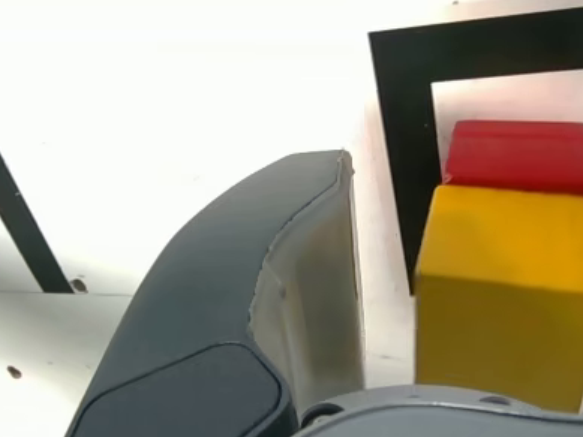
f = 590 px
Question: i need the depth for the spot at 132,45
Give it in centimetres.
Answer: 21.2 cm.

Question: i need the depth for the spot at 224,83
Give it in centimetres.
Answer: 20.8 cm.

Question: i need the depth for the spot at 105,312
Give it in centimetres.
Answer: 30.0 cm.

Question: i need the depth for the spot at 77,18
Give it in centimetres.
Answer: 21.4 cm.

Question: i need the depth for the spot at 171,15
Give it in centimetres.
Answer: 20.1 cm.

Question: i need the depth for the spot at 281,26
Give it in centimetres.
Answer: 19.0 cm.

